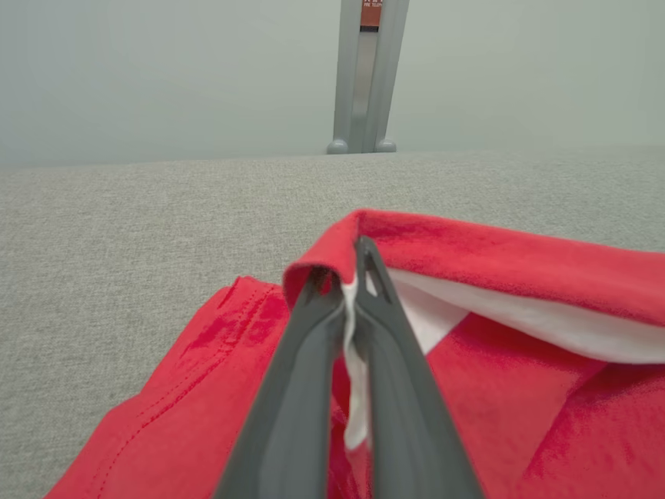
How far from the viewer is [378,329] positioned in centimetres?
7.7

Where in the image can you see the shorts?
(613,424)

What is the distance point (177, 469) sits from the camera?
0.133 meters

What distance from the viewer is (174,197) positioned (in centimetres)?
27.7

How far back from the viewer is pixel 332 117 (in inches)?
24.45

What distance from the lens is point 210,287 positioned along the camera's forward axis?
0.689ft

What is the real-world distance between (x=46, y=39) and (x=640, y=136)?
43.98 inches

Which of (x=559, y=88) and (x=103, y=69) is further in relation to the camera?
(x=559, y=88)

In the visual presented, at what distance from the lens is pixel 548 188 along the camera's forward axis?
331mm

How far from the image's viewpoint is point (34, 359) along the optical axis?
171 mm

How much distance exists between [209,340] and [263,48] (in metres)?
0.478

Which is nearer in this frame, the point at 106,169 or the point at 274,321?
the point at 274,321

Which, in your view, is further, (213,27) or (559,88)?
(559,88)

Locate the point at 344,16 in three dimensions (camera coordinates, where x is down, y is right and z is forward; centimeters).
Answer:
(-33.8, 1.7, 52.3)

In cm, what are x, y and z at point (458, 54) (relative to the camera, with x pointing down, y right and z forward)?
(-31.8, 20.6, 59.1)

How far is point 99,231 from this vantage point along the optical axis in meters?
0.240

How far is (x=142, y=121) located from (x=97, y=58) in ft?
0.326

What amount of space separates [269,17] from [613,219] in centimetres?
47.8
